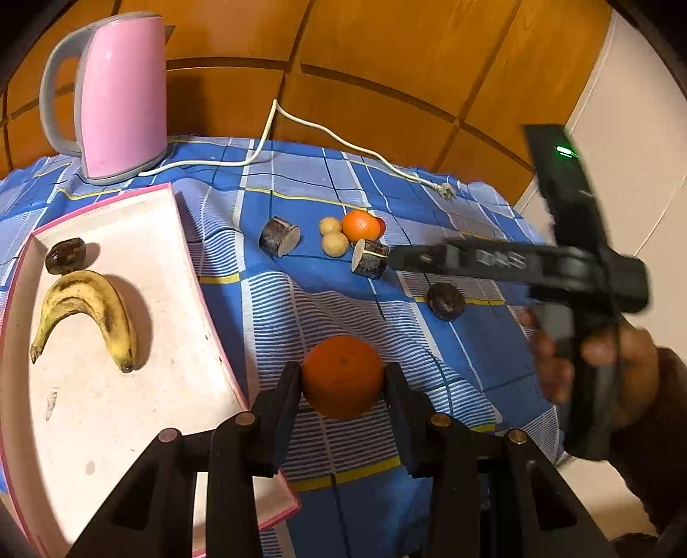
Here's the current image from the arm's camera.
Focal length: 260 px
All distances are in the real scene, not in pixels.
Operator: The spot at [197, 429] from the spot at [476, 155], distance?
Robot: 75 cm.
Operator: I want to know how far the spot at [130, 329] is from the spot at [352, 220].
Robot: 22 cm.
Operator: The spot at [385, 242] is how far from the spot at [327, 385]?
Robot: 24 cm.
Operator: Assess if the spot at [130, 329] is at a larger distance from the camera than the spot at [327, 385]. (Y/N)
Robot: Y.
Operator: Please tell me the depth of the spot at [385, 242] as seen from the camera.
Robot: 31 cm.
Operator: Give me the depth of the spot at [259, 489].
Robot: 11 cm.
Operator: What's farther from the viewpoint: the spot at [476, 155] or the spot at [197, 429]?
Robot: The spot at [476, 155].
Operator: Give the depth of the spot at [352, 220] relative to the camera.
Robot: 26 cm.
